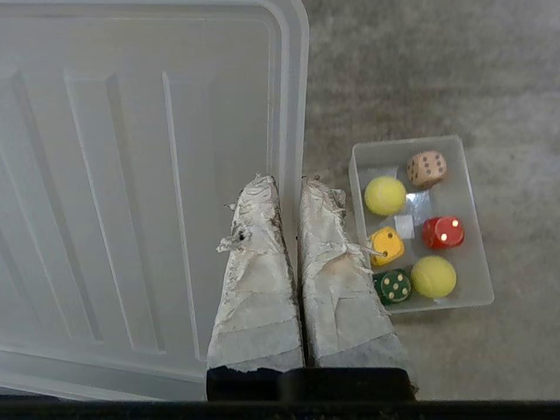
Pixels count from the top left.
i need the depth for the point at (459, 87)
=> approximately 0.730 metres
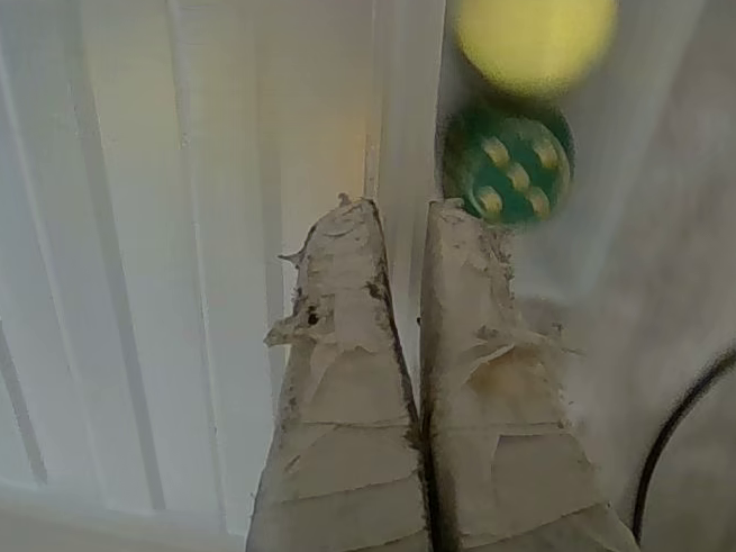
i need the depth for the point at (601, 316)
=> approximately 0.416 metres
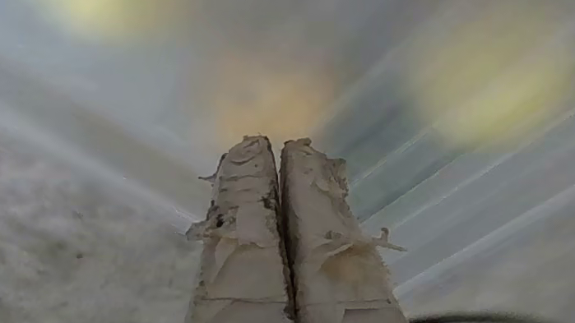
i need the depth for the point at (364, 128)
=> approximately 0.294 metres
